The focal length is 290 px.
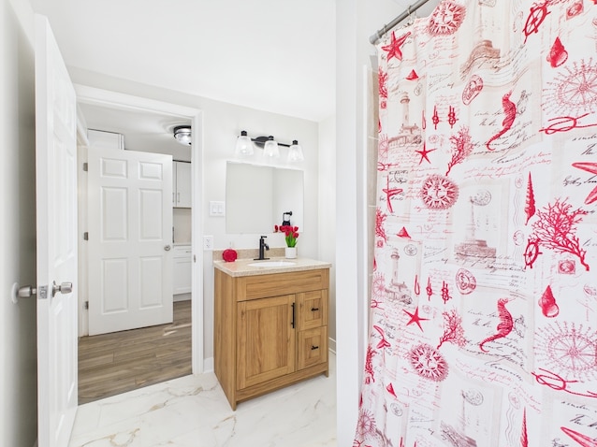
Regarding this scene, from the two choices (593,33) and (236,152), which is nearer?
(593,33)

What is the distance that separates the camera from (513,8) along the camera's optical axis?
0.79 meters

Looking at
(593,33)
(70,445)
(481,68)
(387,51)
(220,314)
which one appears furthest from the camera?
(220,314)

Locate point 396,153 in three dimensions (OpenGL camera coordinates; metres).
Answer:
(0.36, 0.25, -1.05)

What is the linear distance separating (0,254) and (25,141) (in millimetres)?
594

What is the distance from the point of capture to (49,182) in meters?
1.10

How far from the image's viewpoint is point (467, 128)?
0.87 metres

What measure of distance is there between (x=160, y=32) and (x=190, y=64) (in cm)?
32

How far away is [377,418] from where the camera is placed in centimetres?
108

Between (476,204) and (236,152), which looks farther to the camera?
(236,152)

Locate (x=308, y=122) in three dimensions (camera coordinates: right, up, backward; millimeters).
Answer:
(95, 990, -2820)

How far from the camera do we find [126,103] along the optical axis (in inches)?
80.6

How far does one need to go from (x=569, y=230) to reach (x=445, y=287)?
1.12ft

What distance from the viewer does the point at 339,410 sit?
1.28 m

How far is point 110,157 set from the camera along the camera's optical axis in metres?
3.01

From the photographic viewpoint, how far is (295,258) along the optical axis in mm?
2602

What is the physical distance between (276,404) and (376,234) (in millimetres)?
1447

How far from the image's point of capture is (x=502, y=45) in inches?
32.2

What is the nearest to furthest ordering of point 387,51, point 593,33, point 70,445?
point 593,33 → point 387,51 → point 70,445

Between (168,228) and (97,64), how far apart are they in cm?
186

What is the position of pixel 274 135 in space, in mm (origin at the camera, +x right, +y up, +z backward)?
(-220, 812, -2656)

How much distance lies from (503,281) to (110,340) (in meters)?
3.32

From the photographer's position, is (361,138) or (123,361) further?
(123,361)
